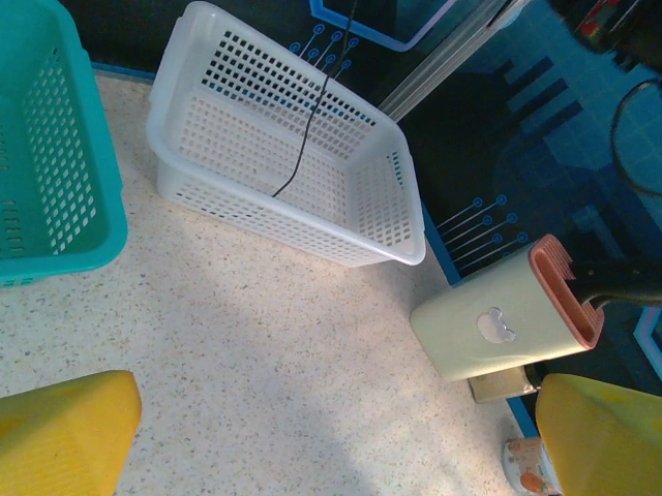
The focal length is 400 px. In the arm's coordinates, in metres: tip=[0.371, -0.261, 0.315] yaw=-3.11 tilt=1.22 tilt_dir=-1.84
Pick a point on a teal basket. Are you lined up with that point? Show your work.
Teal basket: at (63, 219)
Where the gripper would land, going straight down: (77, 492)
Offset right in the picture ~ -0.082 m
Offset up in the picture ~ 0.181 m
Picture right, in the arm's axes = (cos(yaw), sin(yaw)) = (cos(-3.11), sin(-3.11)) = (-1.000, -0.032)
Picture up, in the arm's axes = (-sin(yaw), cos(yaw)) = (0.032, -1.000)
Move = offset right * picture right + offset up * picture up = -0.082 * (-1.000, -0.032) + 0.181 * (0.032, -1.000) = (0.088, -0.178) m
Target = tip + move = (0.371, -0.261) + (0.088, -0.178) = (0.459, -0.439) m
Length of the move = sqrt(0.088**2 + (-0.178)**2) = 0.199 m
Lined up (within 0.02 m)? 0.199 >= 0.02, so no
